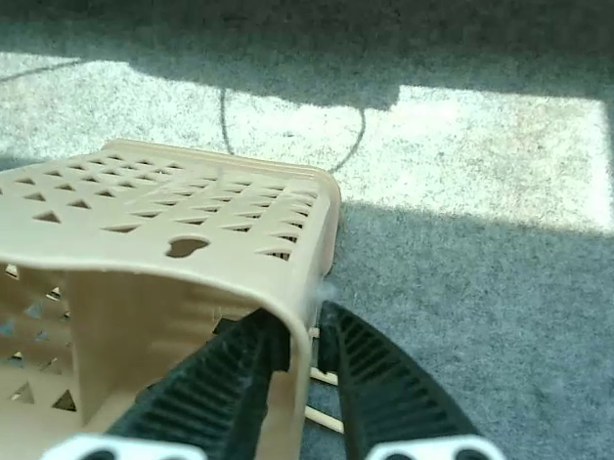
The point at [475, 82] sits 11.8 inches from the camera.
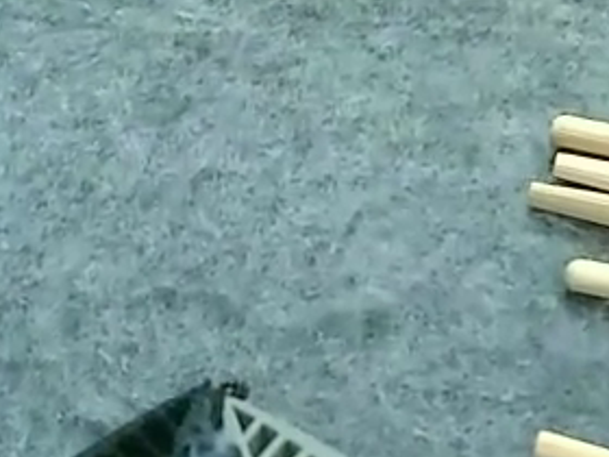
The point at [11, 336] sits 7.1 inches from the camera.
